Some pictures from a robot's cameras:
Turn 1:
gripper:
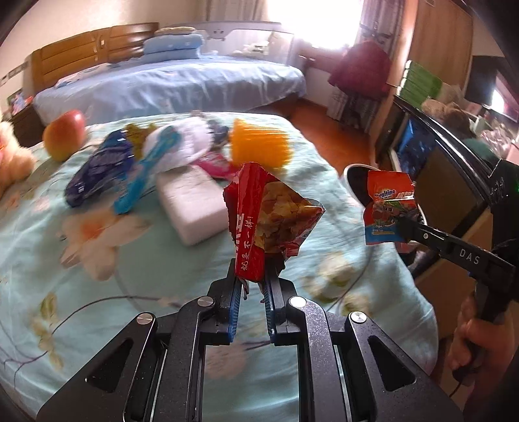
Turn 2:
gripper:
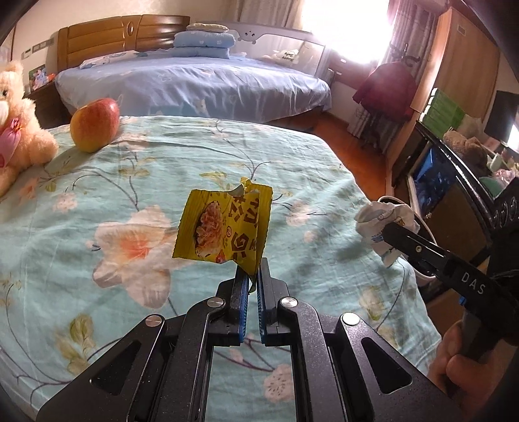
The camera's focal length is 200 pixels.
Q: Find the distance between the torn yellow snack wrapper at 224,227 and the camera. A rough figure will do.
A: Approx. 102 millimeters
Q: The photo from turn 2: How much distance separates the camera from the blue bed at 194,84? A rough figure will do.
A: Approx. 468 millimeters
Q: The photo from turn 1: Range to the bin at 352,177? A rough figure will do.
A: Approx. 356 millimeters
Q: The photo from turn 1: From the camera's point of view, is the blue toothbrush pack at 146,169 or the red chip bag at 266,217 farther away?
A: The blue toothbrush pack
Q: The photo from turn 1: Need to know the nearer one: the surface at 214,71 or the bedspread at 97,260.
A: The bedspread at 97,260
